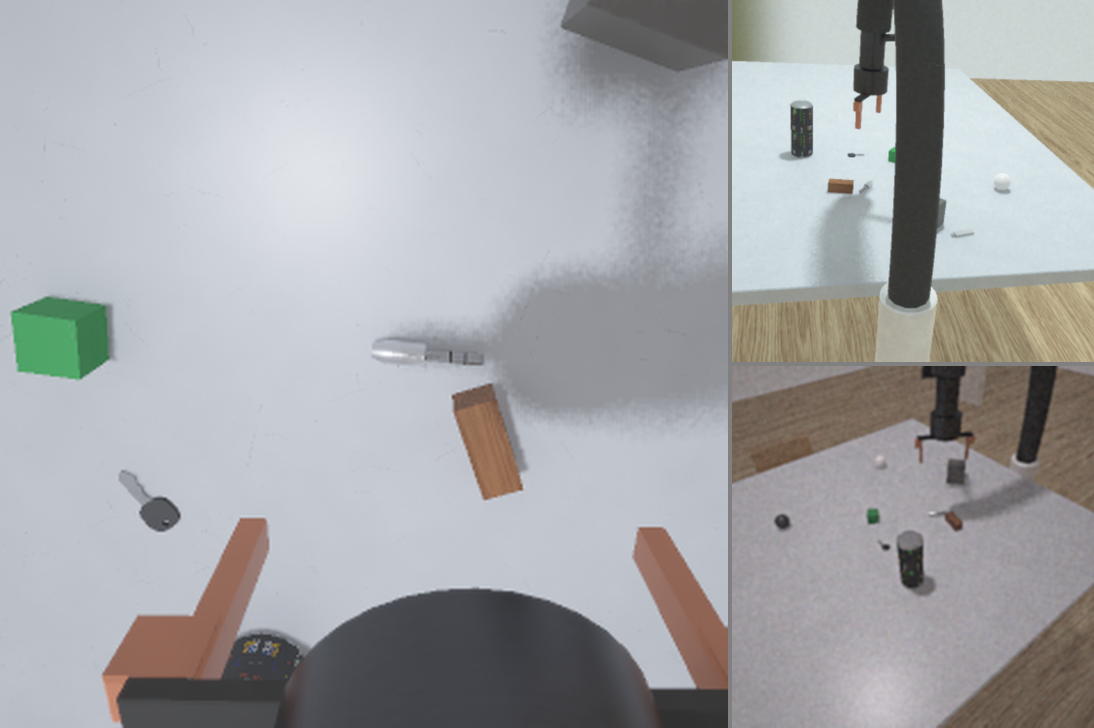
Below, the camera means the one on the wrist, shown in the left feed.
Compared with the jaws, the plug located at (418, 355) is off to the left.
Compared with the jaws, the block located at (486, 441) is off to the right.
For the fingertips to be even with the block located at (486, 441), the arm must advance 14.3 centimeters.
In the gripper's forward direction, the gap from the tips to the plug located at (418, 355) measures 15.4 centimeters.
